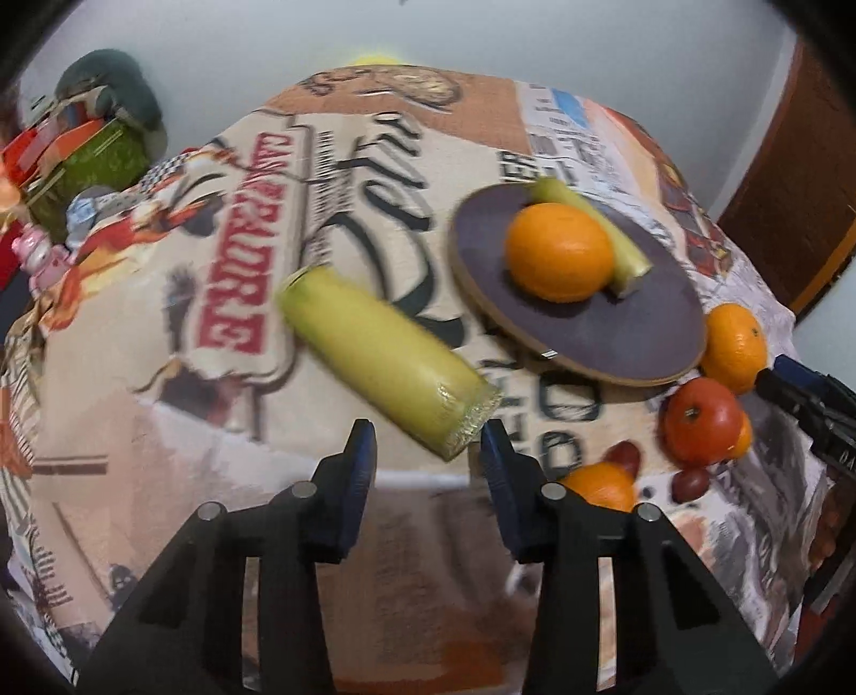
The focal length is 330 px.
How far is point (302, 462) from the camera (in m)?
0.129
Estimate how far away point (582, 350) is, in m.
0.158
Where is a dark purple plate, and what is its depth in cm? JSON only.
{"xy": [646, 339], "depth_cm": 17.6}
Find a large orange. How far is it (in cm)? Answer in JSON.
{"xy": [602, 484], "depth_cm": 10.8}
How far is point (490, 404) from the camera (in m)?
0.127
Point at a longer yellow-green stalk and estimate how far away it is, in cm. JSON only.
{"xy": [384, 355], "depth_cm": 13.3}
